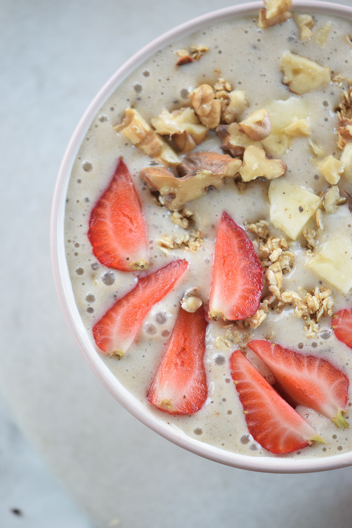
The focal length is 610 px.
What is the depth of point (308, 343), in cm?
19.4
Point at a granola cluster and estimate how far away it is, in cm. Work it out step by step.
Pixel: (181, 242)
Opposite edges: (158, 244), (202, 239)
Apparent size = sqrt((202 - 158)^2 + (244 - 239)^2) = 44 px
Actual size ≈ 1.4 cm
Depth = focal length * actual size / apparent size = 610 * 1.4 / 44 = 19.4 cm
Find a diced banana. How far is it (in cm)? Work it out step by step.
Pixel: (291, 207)
Opposite edges: (281, 179), (300, 232)
Apparent size = sqrt((300 - 281)^2 + (232 - 179)^2) = 56 px
Actual size ≈ 1.8 cm
Depth = focal length * actual size / apparent size = 610 * 1.8 / 56 = 19.6 cm
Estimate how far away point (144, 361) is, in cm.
19.2
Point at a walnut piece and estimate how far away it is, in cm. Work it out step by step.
Pixel: (184, 183)
Opposite edges: (150, 188), (237, 171)
Apparent size = sqrt((237 - 150)^2 + (188 - 171)^2) = 89 px
Actual size ≈ 2.8 cm
Depth = focal length * actual size / apparent size = 610 * 2.8 / 89 = 19.2 cm
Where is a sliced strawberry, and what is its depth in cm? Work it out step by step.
Pixel: (119, 225)
Opposite edges: (119, 160), (122, 270)
Apparent size = sqrt((122 - 119)^2 + (270 - 160)^2) = 110 px
Actual size ≈ 3.4 cm
Depth = focal length * actual size / apparent size = 610 * 3.4 / 110 = 18.9 cm
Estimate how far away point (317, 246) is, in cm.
19.6
